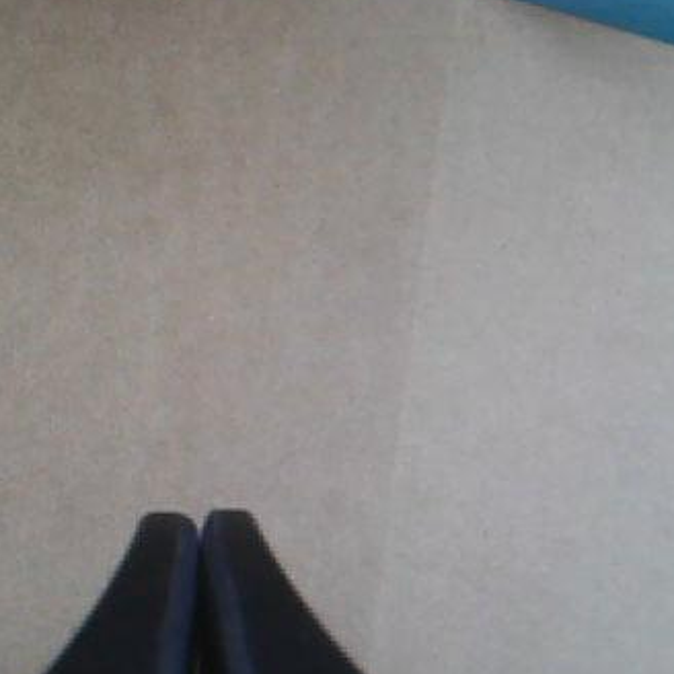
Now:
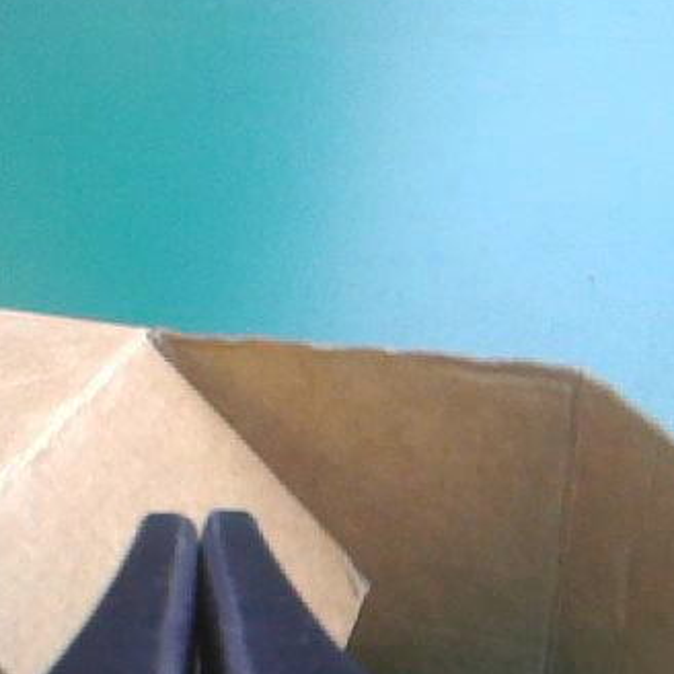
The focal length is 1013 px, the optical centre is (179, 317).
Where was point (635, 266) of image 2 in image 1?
out of view
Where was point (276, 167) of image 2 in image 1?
out of view
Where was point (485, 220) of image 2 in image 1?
out of view
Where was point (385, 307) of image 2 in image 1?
out of view
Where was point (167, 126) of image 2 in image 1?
out of view
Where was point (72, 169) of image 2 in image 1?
out of view
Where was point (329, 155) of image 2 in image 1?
out of view
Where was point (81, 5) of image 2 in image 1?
out of view
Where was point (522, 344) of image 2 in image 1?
out of view
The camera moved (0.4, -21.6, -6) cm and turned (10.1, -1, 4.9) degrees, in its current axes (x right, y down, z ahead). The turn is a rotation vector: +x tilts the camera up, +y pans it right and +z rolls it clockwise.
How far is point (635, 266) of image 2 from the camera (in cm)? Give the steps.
In image 1: out of view, so can't triangulate
Depth by eye ≈ 46.4 cm
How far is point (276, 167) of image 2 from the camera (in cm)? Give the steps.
In image 1: out of view, so can't triangulate
Depth by eye ≈ 53.7 cm
